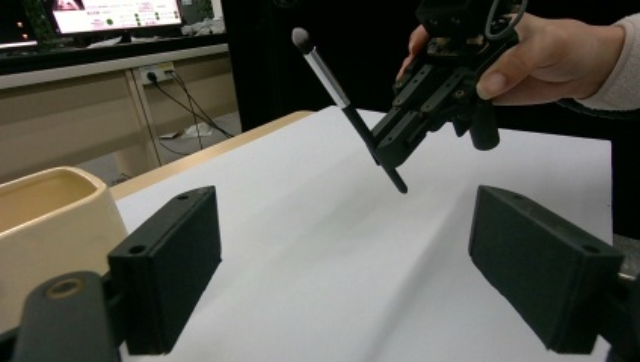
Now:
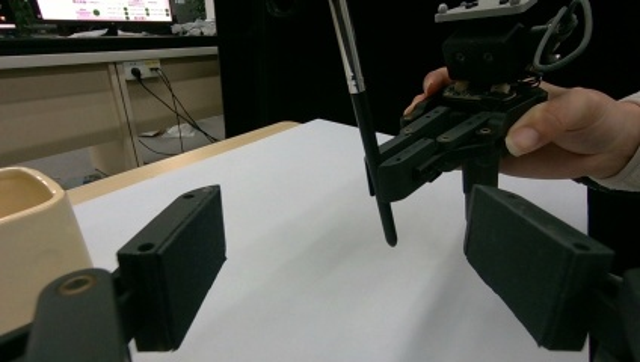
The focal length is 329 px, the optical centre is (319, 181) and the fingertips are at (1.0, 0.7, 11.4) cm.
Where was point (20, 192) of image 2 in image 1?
[67, 188]
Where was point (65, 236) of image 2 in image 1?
[110, 224]
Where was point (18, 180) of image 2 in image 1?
[64, 178]
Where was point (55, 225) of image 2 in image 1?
[100, 215]
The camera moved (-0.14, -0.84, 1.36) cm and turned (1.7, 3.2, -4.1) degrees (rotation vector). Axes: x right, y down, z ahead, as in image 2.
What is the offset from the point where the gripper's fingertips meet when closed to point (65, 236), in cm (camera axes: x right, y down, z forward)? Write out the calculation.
Same point in image 1: (110, 224)
Lens distortion: small
Without the rotation = (110, 224) rotated by (-1.7, -3.2, 4.1) degrees = (79, 219)
Shift in y = 219 - 236 = -17 px
Pixels from centre = 219 - 181 = 38 px
Depth = (focal length * move down - pixels from centre * move ahead) / shift = (329 * (-0.84) - 38 * 1.36) / (-17) = (-276.36 - 51.68) / (-17) = -328.04 / (-17) = 19.3 cm
Right of the camera ≈ -15.1 cm
Down from the camera ≈ 3.2 cm
From the fingertips = (right, down, depth) - fingertips = (-15.1, 3.2, 19.3) - (1.0, 0.7, 11.4) = (-16.1, 2.5, 7.9) cm
Between the fingers? no
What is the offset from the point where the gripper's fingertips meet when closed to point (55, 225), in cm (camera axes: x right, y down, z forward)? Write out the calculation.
Same point in image 1: (100, 215)
Lens distortion: small
Without the rotation = (100, 215) rotated by (-1.7, -3.2, 4.1) degrees = (69, 209)
Shift in y = 209 - 225 = -16 px
Pixels from centre = 209 - 181 = 28 px
Depth = (focal length * move down - pixels from centre * move ahead) / shift = (329 * (-0.84) - 28 * 1.36) / (-16) = (-276.36 - 38.08) / (-16) = -314.44 / (-16) = 19.7 cm
Right of the camera ≈ -16.1 cm
Down from the camera ≈ 2.6 cm
From the fingertips = (right, down, depth) - fingertips = (-16.1, 2.6, 19.7) - (1.0, 0.7, 11.4) = (-17.1, 1.9, 8.3) cm
Between the fingers? no
